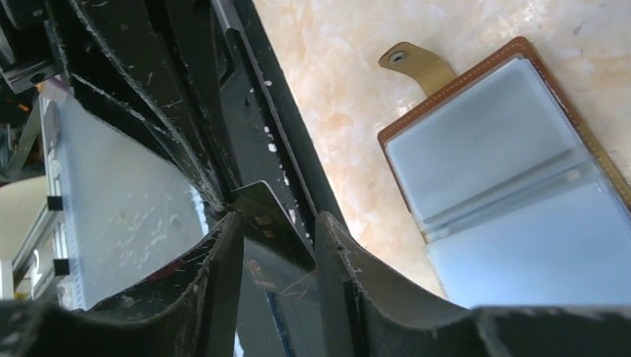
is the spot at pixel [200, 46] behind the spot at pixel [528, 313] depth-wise yes
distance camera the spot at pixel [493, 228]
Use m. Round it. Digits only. 0.23
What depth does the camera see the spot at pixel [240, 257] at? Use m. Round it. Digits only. 0.13
